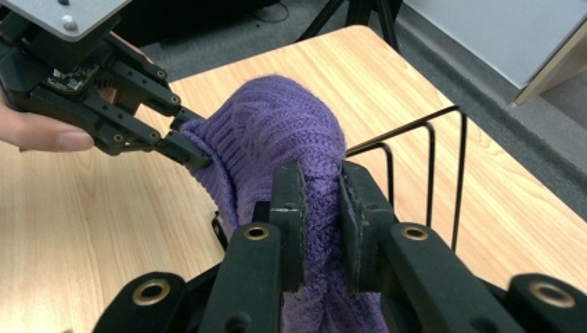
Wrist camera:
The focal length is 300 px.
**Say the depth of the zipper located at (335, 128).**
Not in the image.

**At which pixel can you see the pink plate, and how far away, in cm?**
No pink plate in view.

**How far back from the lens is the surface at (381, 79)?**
Roughly 44.6 centimeters.

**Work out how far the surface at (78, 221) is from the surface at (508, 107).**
Roughly 147.7 centimeters.

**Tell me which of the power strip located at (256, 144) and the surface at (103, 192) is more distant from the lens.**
No power strip in view.

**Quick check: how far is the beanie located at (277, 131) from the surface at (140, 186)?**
Roughly 26.9 centimeters.

